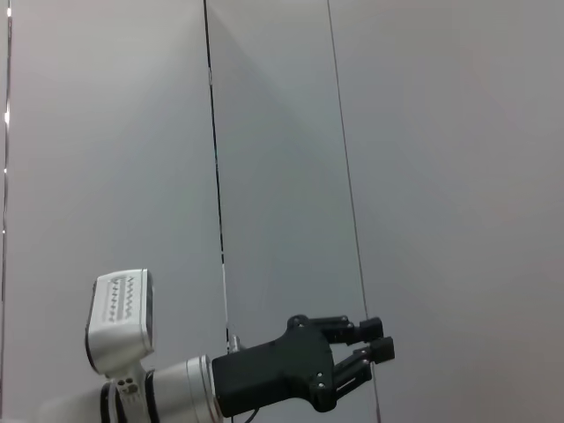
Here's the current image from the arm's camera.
I'd like to know the distance between point (523, 291) and point (353, 180). Answer in centimetres. Round it. Just the number.

31

In three-dimensional space, how far apart are point (266, 191) and point (519, 333), in centimetres? Round it. Just the number.

54

Tell me the distance from the viewpoint to point (527, 373). Answer in centimetres. Round it. Just the number.

57

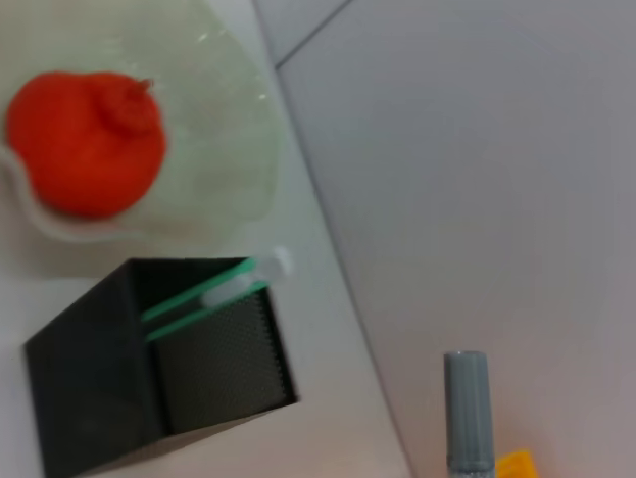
I'd like to know the distance between point (422, 287) and point (149, 44). Answer in centimetres. Round it. Just the number.

26

In three-dimensional space, how far apart are point (327, 264) and point (371, 317), in centimetres? Round it. Just the number.

6

Tell me the distance from the viewpoint to point (327, 264). Answer in centimetres. Round it. Just the number.

50

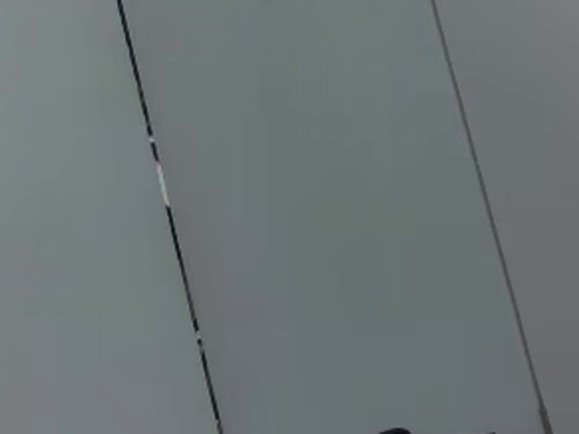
I'd like to know the distance between point (227, 275) and point (68, 170). Answer in centimetres. Round it. Just the number.

17

In three-dimensional space, how far apart are point (520, 78) and point (162, 319), in centimetres? Round it. Just the number.

46

Tell me the distance from the viewpoint to point (68, 170). Answer in centimetres. Round it. Just the number.

105

